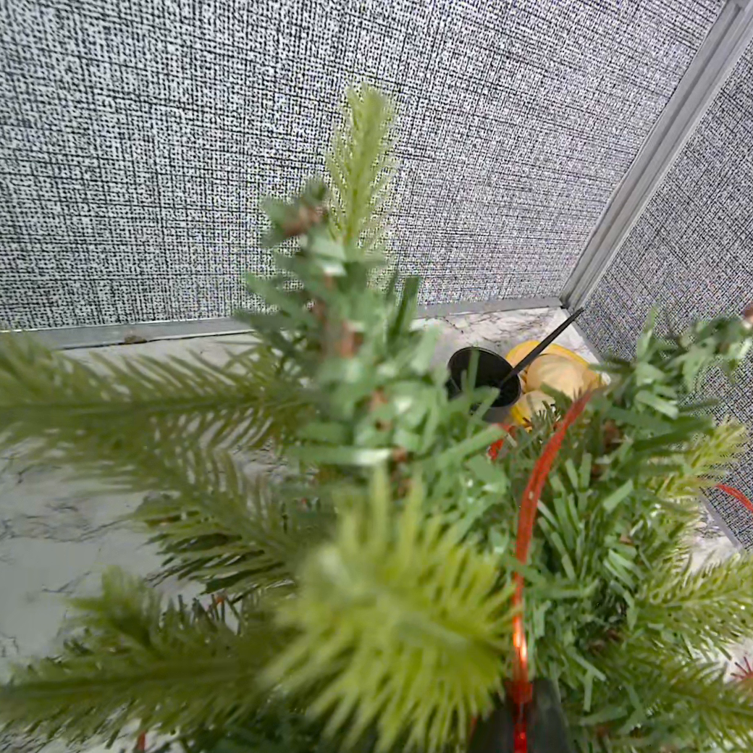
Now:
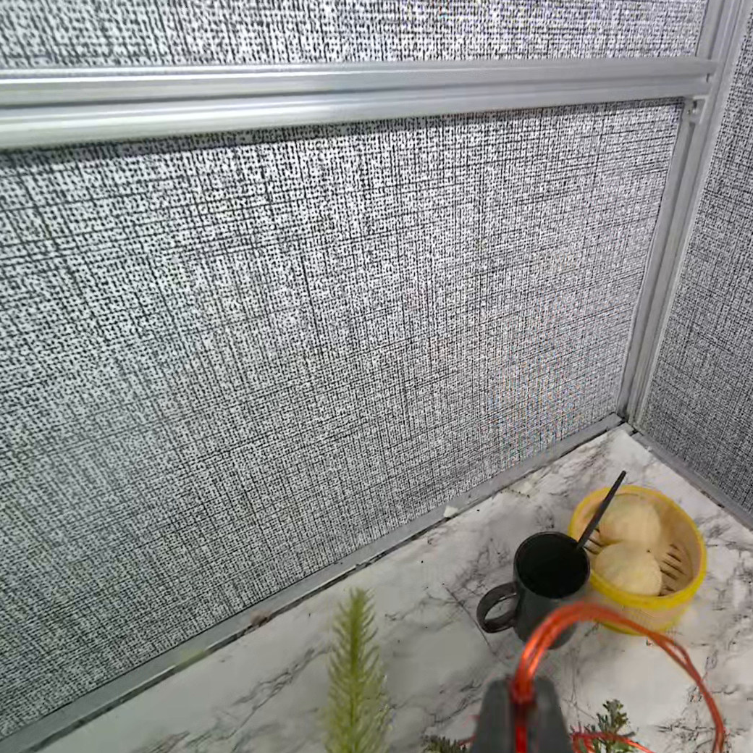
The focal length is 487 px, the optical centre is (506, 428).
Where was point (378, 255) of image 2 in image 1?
out of view
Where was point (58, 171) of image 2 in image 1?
out of view
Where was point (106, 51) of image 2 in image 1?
out of view
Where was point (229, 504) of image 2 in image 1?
[134, 180]
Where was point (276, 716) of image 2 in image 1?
hidden
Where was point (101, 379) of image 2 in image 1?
out of view
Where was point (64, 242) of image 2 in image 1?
out of view
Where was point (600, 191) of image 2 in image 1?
[635, 34]
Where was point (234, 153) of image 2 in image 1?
out of view
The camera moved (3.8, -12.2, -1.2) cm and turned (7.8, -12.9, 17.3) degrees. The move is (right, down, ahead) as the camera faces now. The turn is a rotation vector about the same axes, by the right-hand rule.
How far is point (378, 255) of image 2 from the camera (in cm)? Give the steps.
Match in image 1: out of view, so can't triangulate
Depth ≈ 46.9 cm
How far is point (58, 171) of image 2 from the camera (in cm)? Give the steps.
Match in image 1: out of view, so can't triangulate
Depth ≈ 30.7 cm
